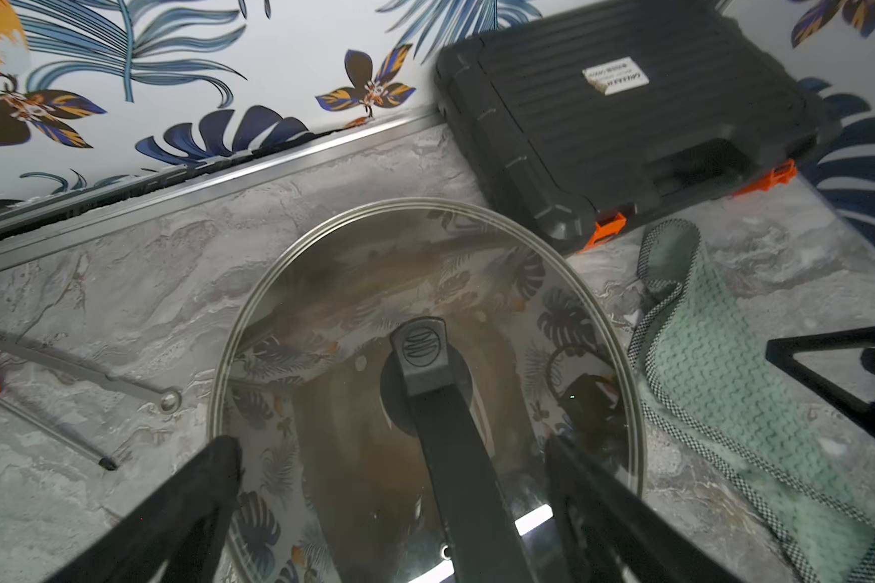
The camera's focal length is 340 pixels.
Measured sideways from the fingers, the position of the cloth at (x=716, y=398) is 31 centimeters right.
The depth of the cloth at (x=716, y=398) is 32 centimeters.
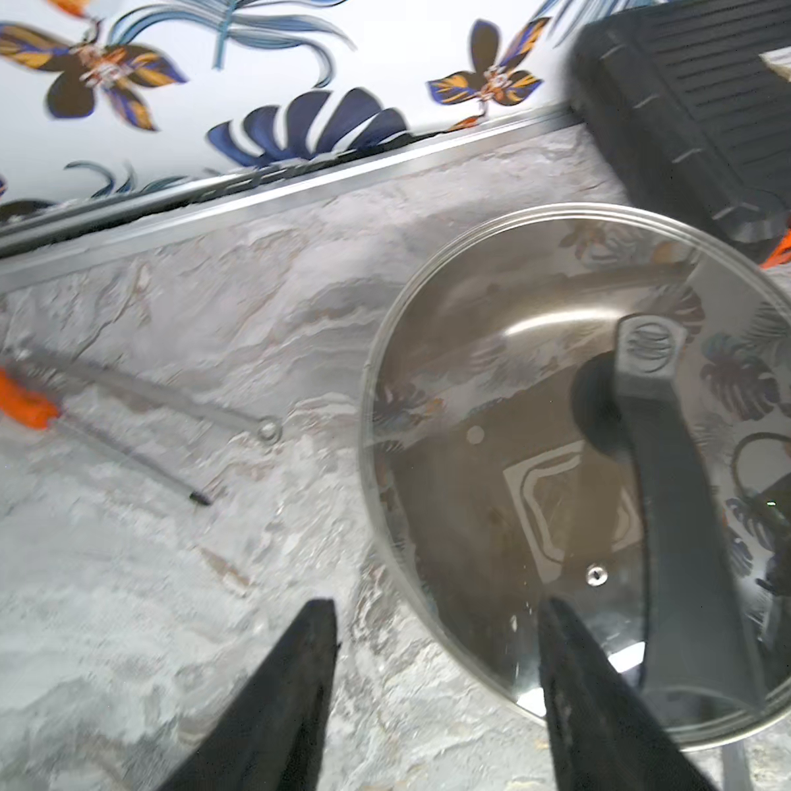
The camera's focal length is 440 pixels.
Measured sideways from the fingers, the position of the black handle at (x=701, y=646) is 9 centimeters right.
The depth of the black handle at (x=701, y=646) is 15 centimeters.
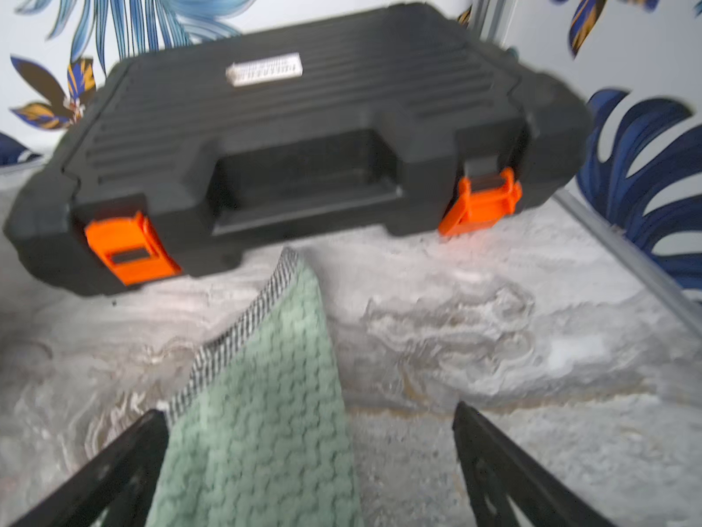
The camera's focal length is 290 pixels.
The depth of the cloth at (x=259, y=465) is 14 centimeters.
